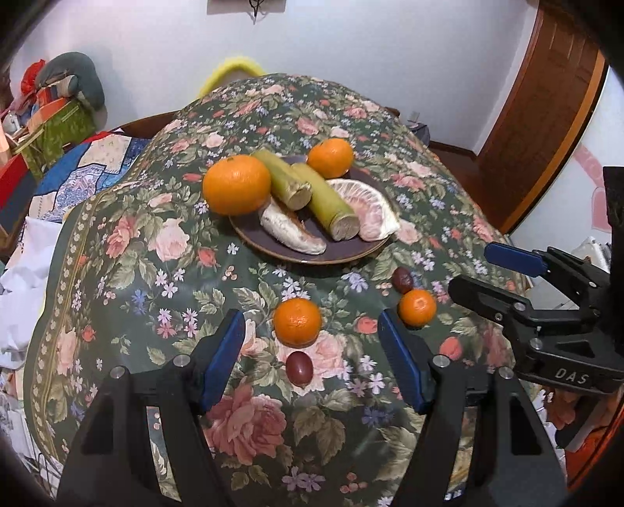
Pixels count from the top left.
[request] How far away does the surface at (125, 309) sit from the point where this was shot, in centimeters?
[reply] 15.6 cm.
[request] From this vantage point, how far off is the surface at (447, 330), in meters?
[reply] 0.199 m.
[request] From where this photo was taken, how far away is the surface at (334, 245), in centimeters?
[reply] Roughly 23.9 cm from the viewpoint.
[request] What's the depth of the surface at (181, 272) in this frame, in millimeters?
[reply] Roughly 196 mm from the viewpoint.
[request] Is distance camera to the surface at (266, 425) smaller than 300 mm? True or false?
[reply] true
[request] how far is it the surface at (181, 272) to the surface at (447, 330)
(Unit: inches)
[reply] It's about 10.2 in.
